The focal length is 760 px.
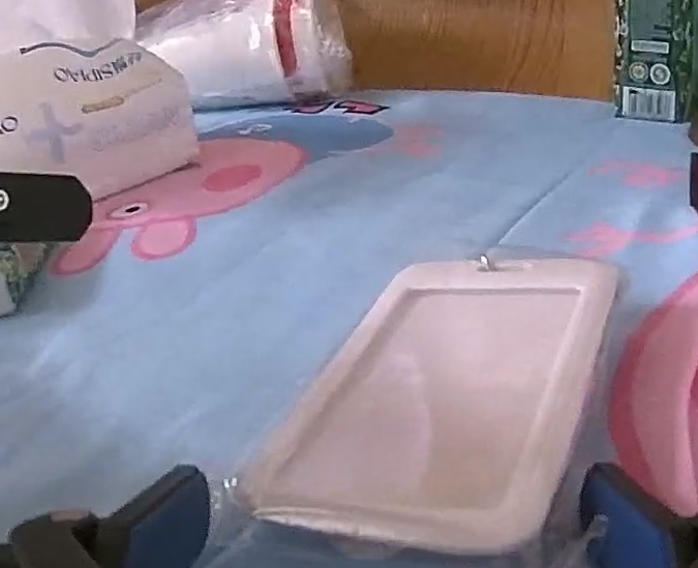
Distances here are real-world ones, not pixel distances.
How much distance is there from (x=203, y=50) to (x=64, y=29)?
0.127 meters

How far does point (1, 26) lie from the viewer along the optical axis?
1.150 ft

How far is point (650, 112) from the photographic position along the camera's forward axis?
0.415 meters

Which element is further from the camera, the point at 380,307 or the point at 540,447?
the point at 380,307

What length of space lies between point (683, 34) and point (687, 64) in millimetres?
18

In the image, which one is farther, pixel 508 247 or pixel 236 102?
pixel 236 102

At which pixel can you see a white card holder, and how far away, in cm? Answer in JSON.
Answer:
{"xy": [453, 398], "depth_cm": 16.1}

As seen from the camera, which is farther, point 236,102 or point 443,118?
point 236,102

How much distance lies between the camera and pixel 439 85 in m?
0.559

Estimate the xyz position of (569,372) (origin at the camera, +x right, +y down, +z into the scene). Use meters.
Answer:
(0.046, 0.019, 0.158)

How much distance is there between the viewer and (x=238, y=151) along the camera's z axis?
0.411 m

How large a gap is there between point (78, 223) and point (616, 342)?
14.8 centimetres

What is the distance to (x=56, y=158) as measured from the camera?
0.353 metres

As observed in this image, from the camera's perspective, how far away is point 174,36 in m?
0.498

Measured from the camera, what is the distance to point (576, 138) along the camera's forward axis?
38.2 centimetres

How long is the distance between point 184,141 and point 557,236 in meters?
0.209

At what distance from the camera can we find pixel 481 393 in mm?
159

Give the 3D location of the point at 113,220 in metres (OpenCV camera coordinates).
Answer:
(-0.108, -0.029, 0.343)
